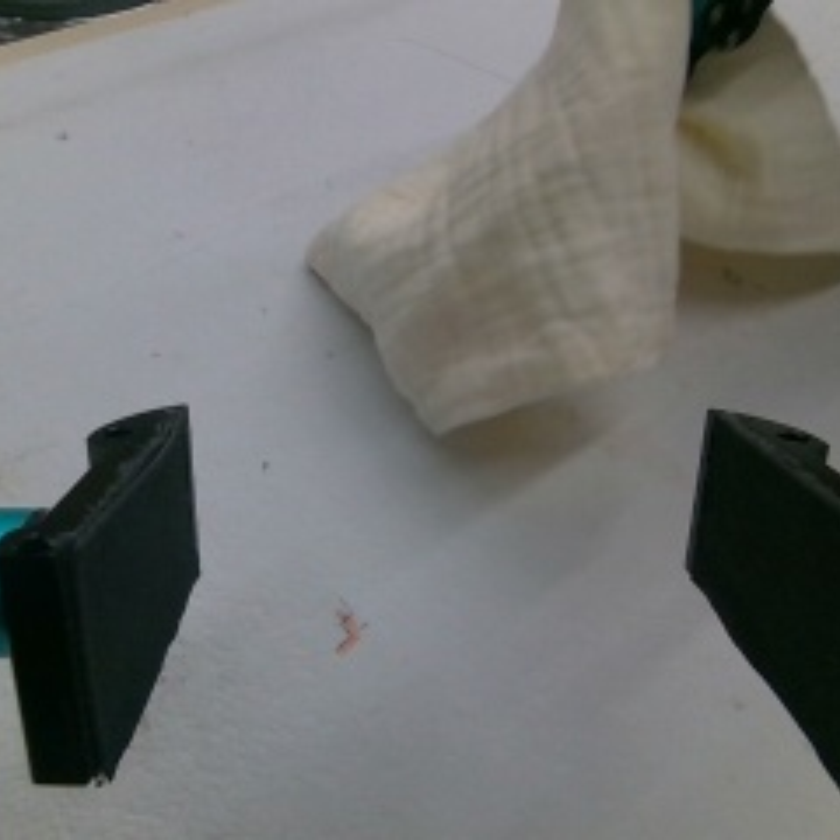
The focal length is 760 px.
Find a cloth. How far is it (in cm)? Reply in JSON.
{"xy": [502, 264], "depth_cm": 19.4}
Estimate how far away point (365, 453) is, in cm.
21.1
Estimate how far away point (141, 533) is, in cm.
8.5
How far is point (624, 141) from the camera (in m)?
0.183
